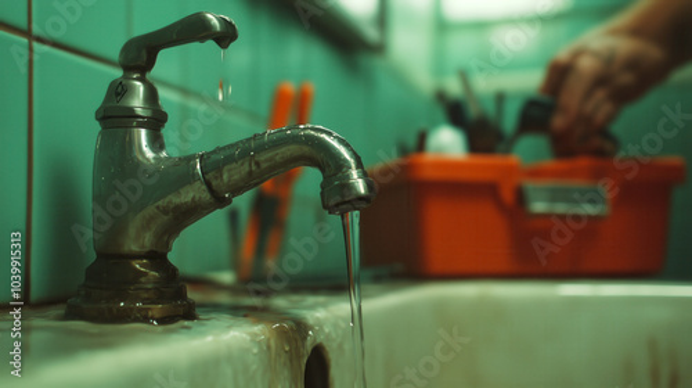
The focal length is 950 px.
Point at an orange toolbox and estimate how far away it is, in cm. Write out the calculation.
Location: (519, 215)
Edge pixels: (361, 218), (669, 209)
Size in pixels = √((669 − 361)² + (218 − 209)²) = 308 px
True size ≈ 28.4 cm
Depth = focal length × true size ÷ size in pixels = 950 × 28.4 ÷ 308 = 87.6 cm
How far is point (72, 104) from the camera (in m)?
0.574
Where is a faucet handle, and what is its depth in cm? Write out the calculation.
Location: (141, 61)
Edge pixels: (101, 126), (211, 14)
Size in pixels = √((211 − 101)² + (126 − 14)²) = 157 px
True size ≈ 8.1 cm
Depth = focal length × true size ÷ size in pixels = 950 × 8.1 ÷ 157 = 49.0 cm
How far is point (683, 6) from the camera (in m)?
1.231
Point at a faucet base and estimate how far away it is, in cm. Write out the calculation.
Location: (132, 291)
Edge pixels: (68, 301), (186, 291)
Size in pixels = √((186 − 68)² + (301 − 291)²) = 118 px
True size ≈ 6.0 cm
Depth = focal length × true size ÷ size in pixels = 950 × 6.0 ÷ 118 = 48.3 cm
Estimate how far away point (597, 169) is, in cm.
89.5
